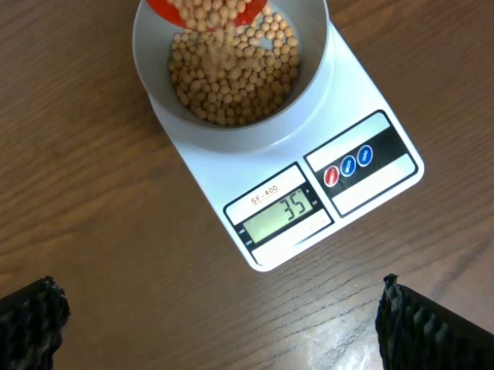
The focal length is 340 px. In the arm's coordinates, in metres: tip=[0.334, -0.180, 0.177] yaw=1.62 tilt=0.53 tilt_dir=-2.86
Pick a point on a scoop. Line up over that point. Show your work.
Scoop: pixel (172, 16)
Going straight down, the gripper lands at: (250, 242)
Error right in the image ≈ -0.039 m
Error up in the image ≈ 0.130 m
Image right, in the arm's axes = (cos(yaw), sin(yaw)) = (cos(1.62), sin(1.62)) = (-0.049, 0.999)
Image up, in the arm's axes = (-sin(yaw), cos(yaw)) = (-0.999, -0.049)
Move = error right × image right + error up × image up = -0.039 × (-0.049, 0.999) + 0.130 × (-0.999, -0.049) = (-0.128, -0.045) m
New position = tip + move = (0.334, -0.180) + (-0.128, -0.045) = (0.206, -0.225) m
Distance to move = √((-0.128)² + (-0.045)²) = 0.136 m
Lined up already (within 0.02 m)? 0.136 ≥ 0.02, so no
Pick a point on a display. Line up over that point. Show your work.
Display: pixel (279, 215)
Going straight down, the gripper lands at: (250, 242)
Error right in the image ≈ 0.022 m
Error up in the image ≈ 0.021 m
Image right, in the arm's axes = (cos(yaw), sin(yaw)) = (cos(1.62), sin(1.62)) = (-0.049, 0.999)
Image up, in the arm's axes = (-sin(yaw), cos(yaw)) = (-0.999, -0.049)
Move = error right × image right + error up × image up = 0.022 × (-0.049, 0.999) + 0.021 × (-0.999, -0.049) = (-0.022, 0.021) m
New position = tip + move = (0.334, -0.180) + (-0.022, 0.021) = (0.312, -0.159) m
Distance to move = √((-0.022)² + 0.021²) = 0.030 m
Lined up already (within 0.02 m)? 0.030 ≥ 0.02, so no
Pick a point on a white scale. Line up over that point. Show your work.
White scale: pixel (288, 190)
Going straight down, the gripper lands at: (250, 242)
Error right in the image ≈ 0.028 m
Error up in the image ≈ 0.040 m
Image right, in the arm's axes = (cos(yaw), sin(yaw)) = (cos(1.62), sin(1.62)) = (-0.049, 0.999)
Image up, in the arm's axes = (-sin(yaw), cos(yaw)) = (-0.999, -0.049)
Move = error right × image right + error up × image up = 0.028 × (-0.049, 0.999) + 0.040 × (-0.999, -0.049) = (-0.041, 0.026) m
New position = tip + move = (0.334, -0.180) + (-0.041, 0.026) = (0.293, -0.154) m
Distance to move = √((-0.041)² + 0.026²) = 0.049 m
Lined up already (within 0.02 m)? 0.049 ≥ 0.02, so no
